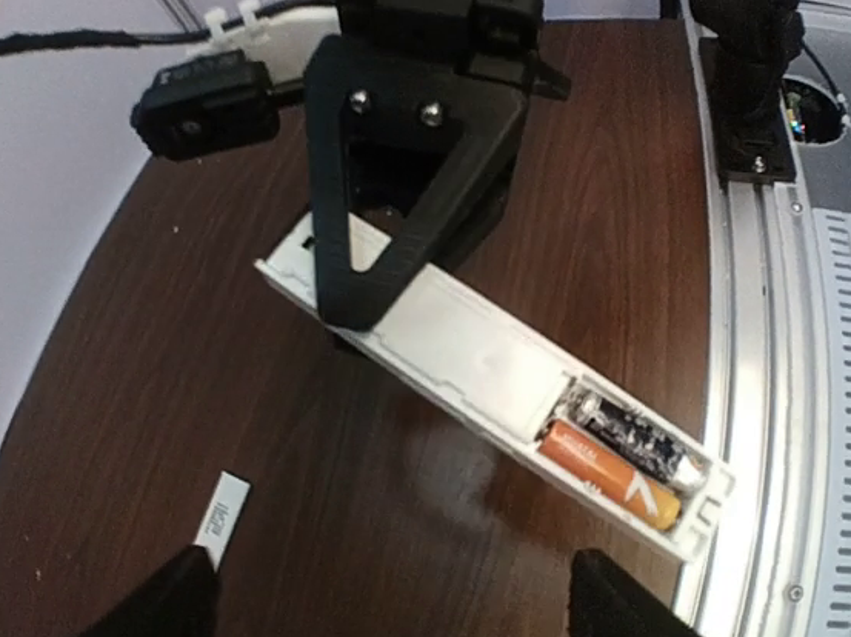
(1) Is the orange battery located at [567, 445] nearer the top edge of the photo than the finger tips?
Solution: yes
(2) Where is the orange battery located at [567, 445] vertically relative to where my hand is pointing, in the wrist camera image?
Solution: up 0.5 cm
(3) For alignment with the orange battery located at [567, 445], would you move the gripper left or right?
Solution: right
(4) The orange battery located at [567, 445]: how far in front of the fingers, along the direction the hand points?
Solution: 3.6 cm
